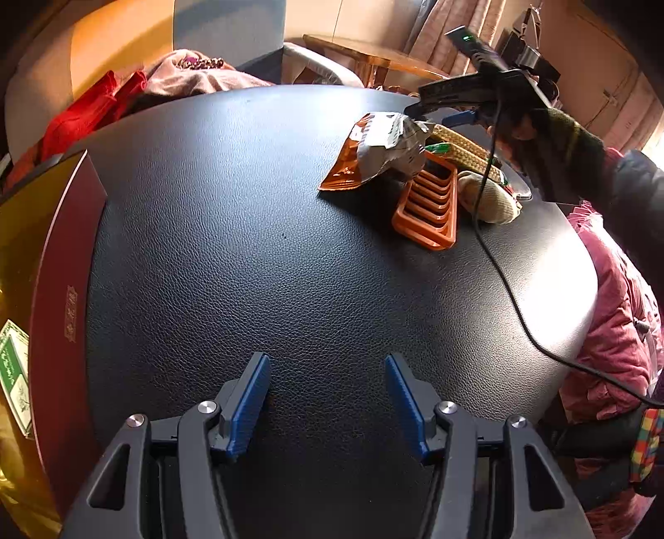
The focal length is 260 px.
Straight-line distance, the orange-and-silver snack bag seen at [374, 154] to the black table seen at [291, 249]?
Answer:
0.097 meters
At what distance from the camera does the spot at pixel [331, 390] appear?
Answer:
0.130 meters
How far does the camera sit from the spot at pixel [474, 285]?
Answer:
0.186 meters
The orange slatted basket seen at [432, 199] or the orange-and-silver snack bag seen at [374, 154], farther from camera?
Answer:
the orange slatted basket
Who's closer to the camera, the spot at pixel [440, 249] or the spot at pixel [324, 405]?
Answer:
the spot at pixel [324, 405]
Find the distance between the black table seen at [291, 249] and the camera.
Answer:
0.167 meters
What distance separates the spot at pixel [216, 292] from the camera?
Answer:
0.143 meters
